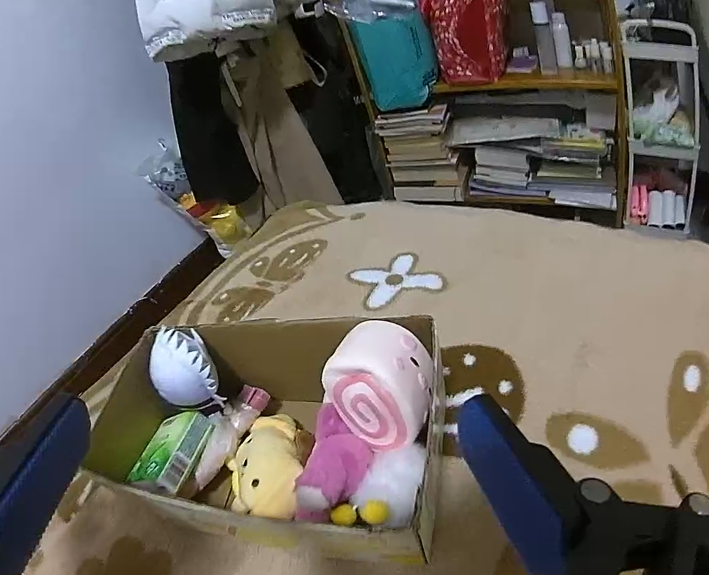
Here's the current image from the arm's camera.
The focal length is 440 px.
What's the camera depth reading for the roll near 375,386? Tell me briefly. In this image, the depth of the roll near 375,386 is roughly 25.8 centimeters.
If I drew a straight line from the box near 276,339 to pixel 285,499, how long would it be? Tell me briefly. From the box near 276,339 to pixel 285,499 it is 12.2 centimeters.
Checking: how far is pixel 212,450 from my camera right now? Tell me briefly. Pixel 212,450 lies at roughly 32.6 centimeters from the camera.
How long would a straight line from pixel 194,378 to the roll near 375,386 be? Tell me briefly. The distance separating pixel 194,378 and the roll near 375,386 is roughly 14.1 centimeters.
The box near 276,339 — depth? Tell me briefly. From the viewpoint of this photo, the box near 276,339 is 33.2 centimeters away.
How far is it from pixel 452,95 over to pixel 33,166? Tell me briefly. A straight line from pixel 452,95 to pixel 33,166 would be 114.9 centimeters long.
Find the difference in distance from the camera, pixel 33,166 versus pixel 285,499. Tell me briefly. The camera's distance to pixel 33,166 is greater than its distance to pixel 285,499 by 63.3 centimeters.
Not the pixel distance, the real one: how far is pixel 366,132 from pixel 327,265? Tell me briefly. A string stretched from pixel 366,132 to pixel 327,265 would measure 78.2 centimeters.
